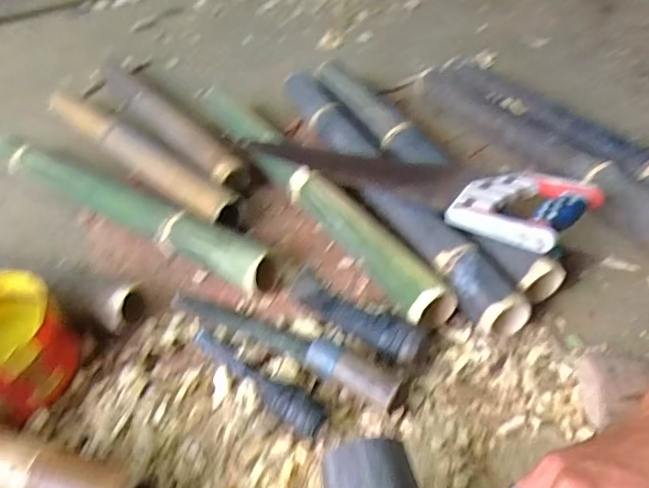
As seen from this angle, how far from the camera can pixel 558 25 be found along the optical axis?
1.058 m

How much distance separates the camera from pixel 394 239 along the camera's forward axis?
0.637 meters

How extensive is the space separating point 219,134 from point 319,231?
13.35 inches

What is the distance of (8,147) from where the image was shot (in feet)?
3.019

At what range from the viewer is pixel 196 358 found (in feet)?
1.936

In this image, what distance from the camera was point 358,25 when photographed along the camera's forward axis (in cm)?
123.4

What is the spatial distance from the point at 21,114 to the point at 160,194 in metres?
0.683

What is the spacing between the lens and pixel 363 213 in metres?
0.663

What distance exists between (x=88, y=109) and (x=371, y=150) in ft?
2.080

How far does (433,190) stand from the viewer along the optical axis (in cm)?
65.9

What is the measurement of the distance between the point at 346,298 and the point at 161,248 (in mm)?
260

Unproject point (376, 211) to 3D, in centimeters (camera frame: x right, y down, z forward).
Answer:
(7.0, -4.4, 69.4)

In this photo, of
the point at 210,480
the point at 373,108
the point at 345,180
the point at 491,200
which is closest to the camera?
the point at 210,480

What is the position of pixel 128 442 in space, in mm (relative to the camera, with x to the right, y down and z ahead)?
(-197, 200, 522)

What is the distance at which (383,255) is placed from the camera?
601 millimetres

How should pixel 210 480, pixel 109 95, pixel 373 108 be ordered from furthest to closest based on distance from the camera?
1. pixel 109 95
2. pixel 373 108
3. pixel 210 480

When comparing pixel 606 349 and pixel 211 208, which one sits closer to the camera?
pixel 606 349

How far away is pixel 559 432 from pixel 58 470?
457 mm

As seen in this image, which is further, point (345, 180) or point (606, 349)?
point (345, 180)

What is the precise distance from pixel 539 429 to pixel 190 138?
0.688 metres

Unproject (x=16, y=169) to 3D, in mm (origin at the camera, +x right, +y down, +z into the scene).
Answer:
(-538, -130, 903)

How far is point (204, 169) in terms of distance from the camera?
0.801m

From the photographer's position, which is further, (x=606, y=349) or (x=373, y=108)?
(x=373, y=108)
